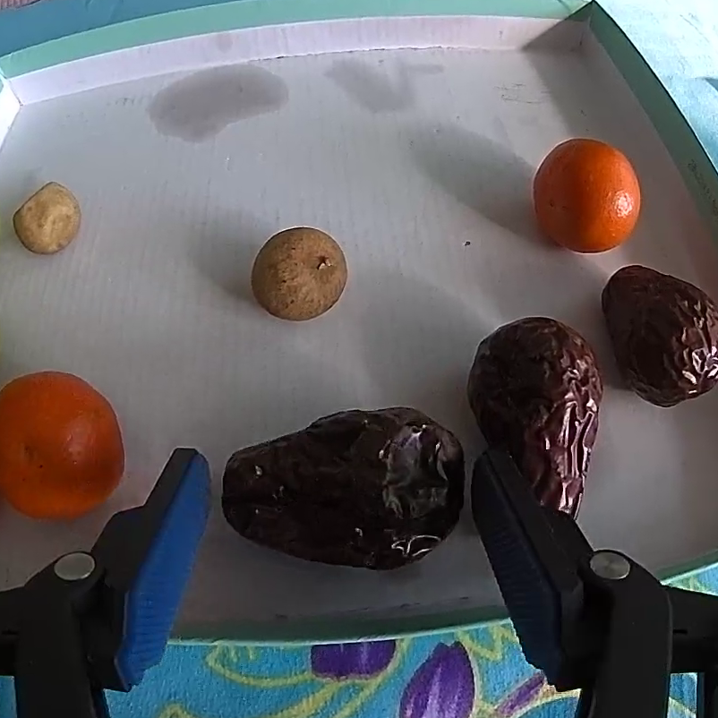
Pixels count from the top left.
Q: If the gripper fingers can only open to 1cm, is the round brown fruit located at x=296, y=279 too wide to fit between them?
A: Yes.
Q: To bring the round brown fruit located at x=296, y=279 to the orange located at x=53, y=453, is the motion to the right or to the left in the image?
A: left
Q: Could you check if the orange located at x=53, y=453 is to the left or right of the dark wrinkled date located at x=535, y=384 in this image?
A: left
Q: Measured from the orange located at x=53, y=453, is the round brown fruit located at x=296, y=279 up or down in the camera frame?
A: up
